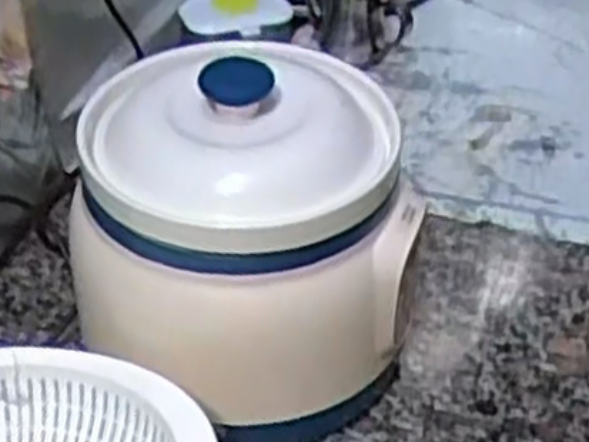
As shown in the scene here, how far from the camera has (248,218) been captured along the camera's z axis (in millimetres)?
589

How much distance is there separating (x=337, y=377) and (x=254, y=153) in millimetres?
161

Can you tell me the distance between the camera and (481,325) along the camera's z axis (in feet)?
2.63

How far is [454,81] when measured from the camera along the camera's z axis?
1.14 meters

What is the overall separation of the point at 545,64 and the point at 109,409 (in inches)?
27.68

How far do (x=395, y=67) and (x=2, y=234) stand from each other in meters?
0.49

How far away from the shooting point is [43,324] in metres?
0.80

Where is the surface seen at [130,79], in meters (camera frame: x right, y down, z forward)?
(-0.110, -0.095, 0.685)

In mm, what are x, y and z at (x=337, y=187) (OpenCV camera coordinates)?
(25, -20, 612)

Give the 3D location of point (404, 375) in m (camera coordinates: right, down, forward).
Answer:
(0.081, 0.114, 0.758)

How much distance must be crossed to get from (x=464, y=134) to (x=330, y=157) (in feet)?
1.47

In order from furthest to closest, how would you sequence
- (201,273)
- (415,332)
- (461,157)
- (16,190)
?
(461,157)
(16,190)
(415,332)
(201,273)

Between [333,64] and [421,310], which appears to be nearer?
[333,64]

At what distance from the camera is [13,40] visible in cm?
81.7

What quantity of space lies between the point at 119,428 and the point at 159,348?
0.06 metres

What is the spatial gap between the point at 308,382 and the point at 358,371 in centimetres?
3.6

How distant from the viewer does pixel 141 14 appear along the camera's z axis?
3.388ft

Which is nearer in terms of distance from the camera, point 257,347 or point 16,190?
point 257,347

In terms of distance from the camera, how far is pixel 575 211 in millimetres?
920

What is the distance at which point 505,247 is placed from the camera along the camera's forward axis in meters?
0.88

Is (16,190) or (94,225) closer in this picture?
(94,225)

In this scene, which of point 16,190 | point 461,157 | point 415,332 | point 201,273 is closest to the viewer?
point 201,273

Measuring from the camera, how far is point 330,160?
0.63 m
